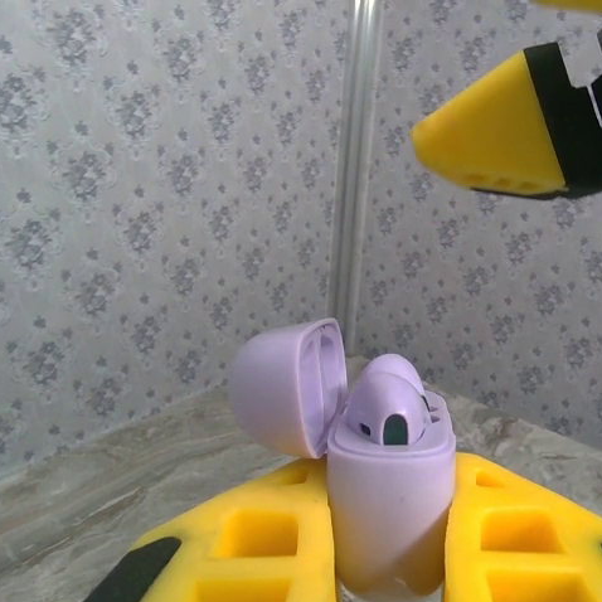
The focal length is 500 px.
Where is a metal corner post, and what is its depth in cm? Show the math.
Pixel: (357, 151)
Endpoints: (337, 175), (368, 177)
Apparent size = √((368 − 337)² + (177 − 175)²) = 31 px
Physical size ≈ 5.5 cm
Depth = focal length × physical size / apparent size = 500 × 5.5 / 31 = 88.7 cm
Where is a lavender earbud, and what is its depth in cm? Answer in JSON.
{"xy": [392, 407], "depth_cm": 7.1}
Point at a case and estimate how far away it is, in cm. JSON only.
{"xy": [392, 499], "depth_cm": 6.8}
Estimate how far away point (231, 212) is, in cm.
68.4
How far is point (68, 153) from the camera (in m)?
0.492
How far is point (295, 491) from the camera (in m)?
0.074
